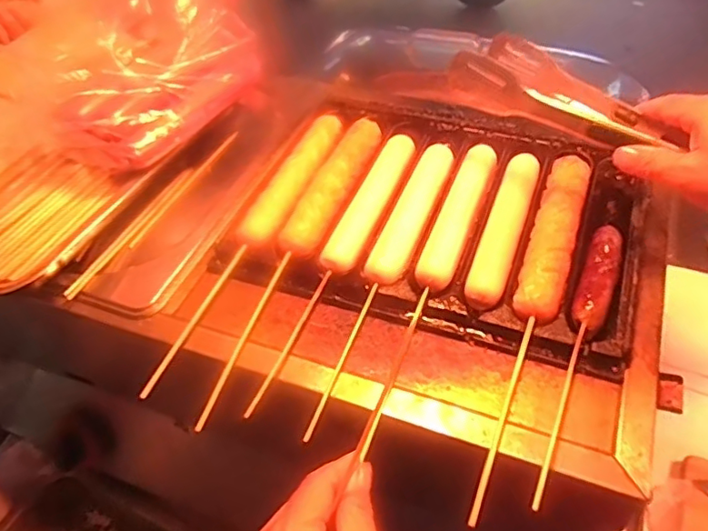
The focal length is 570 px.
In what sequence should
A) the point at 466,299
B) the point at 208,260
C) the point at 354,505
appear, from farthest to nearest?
the point at 208,260, the point at 466,299, the point at 354,505

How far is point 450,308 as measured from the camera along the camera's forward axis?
0.395m

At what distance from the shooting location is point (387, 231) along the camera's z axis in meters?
0.438

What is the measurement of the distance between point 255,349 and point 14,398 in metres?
0.398

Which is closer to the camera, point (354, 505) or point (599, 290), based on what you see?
point (354, 505)

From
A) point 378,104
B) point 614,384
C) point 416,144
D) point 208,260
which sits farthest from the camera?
point 378,104

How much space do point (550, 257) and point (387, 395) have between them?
15.2cm

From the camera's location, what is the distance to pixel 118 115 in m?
0.467

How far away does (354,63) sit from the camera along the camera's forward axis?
1103 mm

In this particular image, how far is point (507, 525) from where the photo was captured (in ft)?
1.025

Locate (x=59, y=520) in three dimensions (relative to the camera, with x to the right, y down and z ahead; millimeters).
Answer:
(-305, 264, 587)

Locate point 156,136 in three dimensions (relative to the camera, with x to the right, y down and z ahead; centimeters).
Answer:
(-16.2, -10.5, 46.4)

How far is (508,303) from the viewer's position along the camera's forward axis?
398 millimetres

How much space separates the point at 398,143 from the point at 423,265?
0.494 feet

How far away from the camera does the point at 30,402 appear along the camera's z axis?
0.624m

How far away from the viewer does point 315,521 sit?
287mm

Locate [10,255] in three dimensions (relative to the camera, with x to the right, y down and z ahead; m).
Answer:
(-0.268, -0.007, 0.441)

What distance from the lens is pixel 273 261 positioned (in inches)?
17.30

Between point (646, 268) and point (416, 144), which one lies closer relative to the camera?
point (646, 268)

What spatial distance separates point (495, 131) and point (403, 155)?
9.2 centimetres

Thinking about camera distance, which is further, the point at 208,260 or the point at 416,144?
the point at 416,144

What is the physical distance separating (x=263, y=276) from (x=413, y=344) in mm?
128

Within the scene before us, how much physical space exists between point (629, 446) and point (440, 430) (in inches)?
4.28
